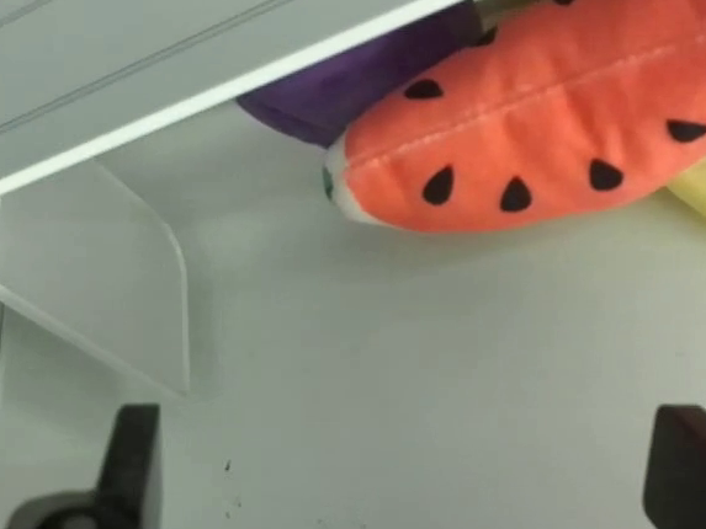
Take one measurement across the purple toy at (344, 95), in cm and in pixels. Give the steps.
Actual size ~ 6.7 cm
Edges: (270, 127), (476, 39)
Apparent size = sqrt((476 - 270)**2 + (127 - 39)**2) = 224 px
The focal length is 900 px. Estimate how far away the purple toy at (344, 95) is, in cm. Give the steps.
Depth = focal length * actual size / apparent size = 900 * 6.7 / 224 = 26.9 cm
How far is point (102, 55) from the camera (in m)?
0.26
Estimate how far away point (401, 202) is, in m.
0.24
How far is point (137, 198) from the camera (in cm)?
37.5
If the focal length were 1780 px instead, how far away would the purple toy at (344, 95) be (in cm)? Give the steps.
Depth = focal length * actual size / apparent size = 1780 * 6.7 / 224 = 53.2 cm
